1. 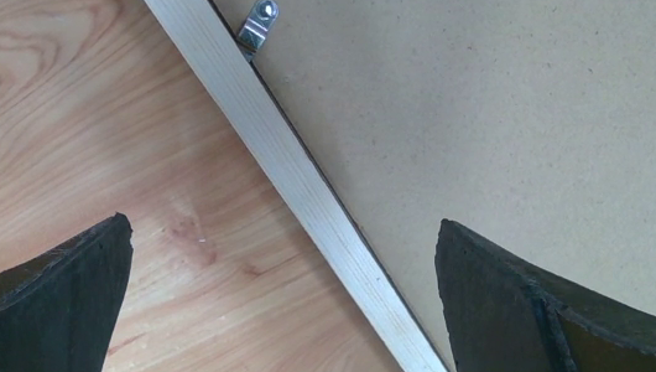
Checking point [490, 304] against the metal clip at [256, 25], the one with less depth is point [490, 304].
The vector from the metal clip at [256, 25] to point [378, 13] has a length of 1.8 inches.
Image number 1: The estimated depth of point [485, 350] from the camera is 4.6 inches.
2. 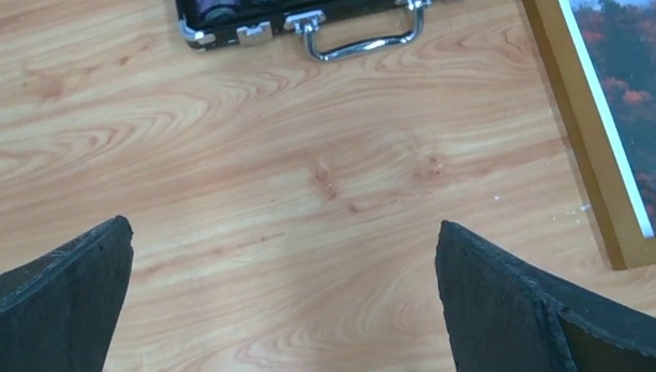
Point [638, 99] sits 17.9 inches from the camera.
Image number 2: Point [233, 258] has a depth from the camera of 16.9 inches.
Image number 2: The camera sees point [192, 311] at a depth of 16.5 inches.
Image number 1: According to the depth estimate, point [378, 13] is 7.8 inches from the camera.
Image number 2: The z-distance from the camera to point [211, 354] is 16.2 inches.
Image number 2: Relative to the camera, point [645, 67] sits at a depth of 18.2 inches.
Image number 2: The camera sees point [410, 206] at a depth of 17.4 inches.
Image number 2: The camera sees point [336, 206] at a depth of 17.3 inches.
